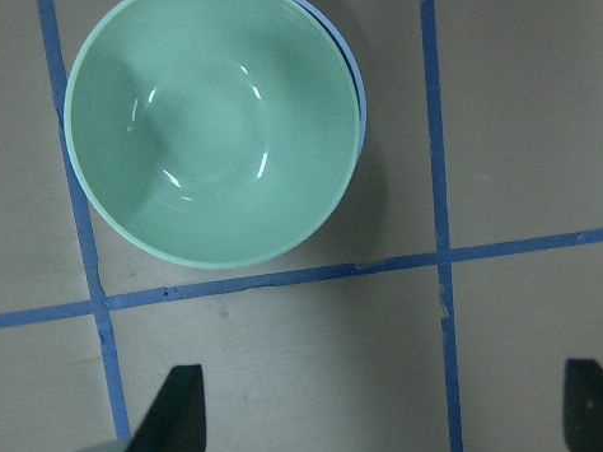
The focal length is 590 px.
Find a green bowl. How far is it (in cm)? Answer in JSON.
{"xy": [213, 107], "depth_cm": 37.6}
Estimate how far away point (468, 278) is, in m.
0.426
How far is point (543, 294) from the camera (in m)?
0.435
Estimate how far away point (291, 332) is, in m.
0.419
